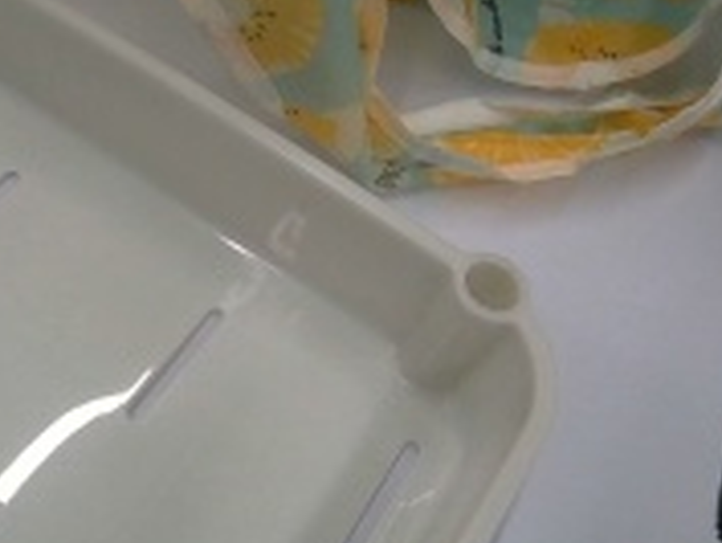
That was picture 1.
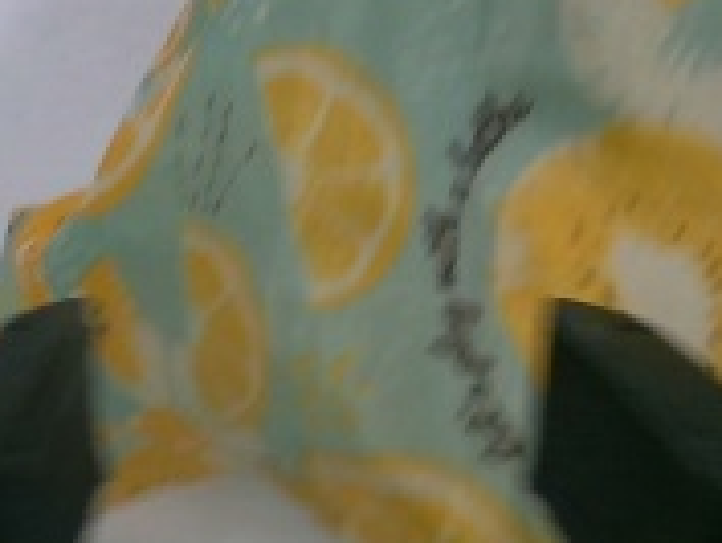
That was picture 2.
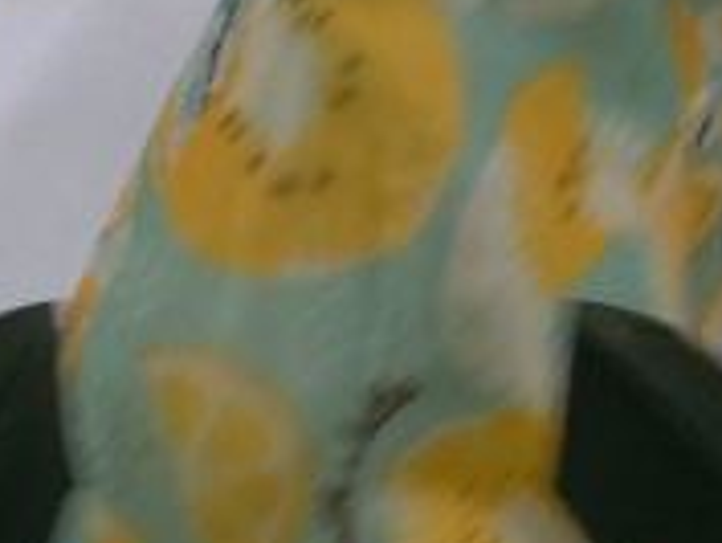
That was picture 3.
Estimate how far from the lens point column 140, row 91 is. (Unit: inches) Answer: 16.9 inches
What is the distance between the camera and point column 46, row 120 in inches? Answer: 16.2 inches
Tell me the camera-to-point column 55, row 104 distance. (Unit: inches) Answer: 16.4 inches
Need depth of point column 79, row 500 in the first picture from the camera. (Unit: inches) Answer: 7.0 inches
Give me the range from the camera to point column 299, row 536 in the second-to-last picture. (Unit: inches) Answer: 11.7 inches
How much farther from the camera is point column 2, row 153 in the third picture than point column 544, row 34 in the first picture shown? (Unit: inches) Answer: 5.1 inches
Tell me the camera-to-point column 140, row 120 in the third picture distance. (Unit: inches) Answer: 16.5 inches
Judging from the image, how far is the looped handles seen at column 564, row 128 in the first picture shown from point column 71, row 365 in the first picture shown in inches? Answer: 6.0 inches
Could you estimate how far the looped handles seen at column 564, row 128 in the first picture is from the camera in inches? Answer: 10.3 inches
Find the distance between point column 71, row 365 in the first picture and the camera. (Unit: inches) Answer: 7.6 inches
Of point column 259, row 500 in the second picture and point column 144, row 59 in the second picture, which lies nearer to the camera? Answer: Point column 259, row 500 in the second picture
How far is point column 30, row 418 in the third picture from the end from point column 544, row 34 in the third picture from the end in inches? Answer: 7.0 inches
